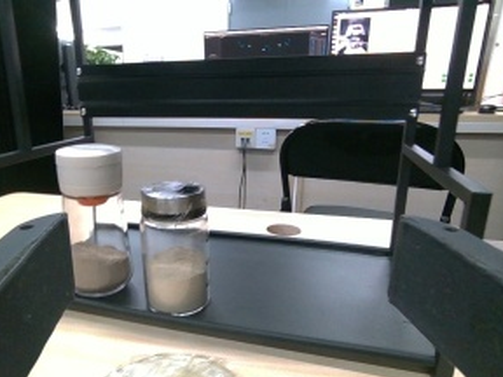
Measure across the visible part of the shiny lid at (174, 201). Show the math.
Actual size ≈ 5.3 cm
Opposite edges: (142, 201), (205, 201)
Size in the image = 205 − 142 = 63 px
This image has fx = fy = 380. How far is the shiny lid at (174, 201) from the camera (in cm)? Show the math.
Distance from the camera = focal length × actual size ÷ size in the image = 380 × 5.3 ÷ 63 = 32.0 cm
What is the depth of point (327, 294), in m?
0.397
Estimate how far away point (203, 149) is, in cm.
180.0
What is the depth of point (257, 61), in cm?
41.0
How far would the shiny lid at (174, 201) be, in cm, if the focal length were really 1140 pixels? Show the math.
Distance from the camera = focal length × actual size ÷ size in the image = 1140 × 5.3 ÷ 63 = 95.9 cm
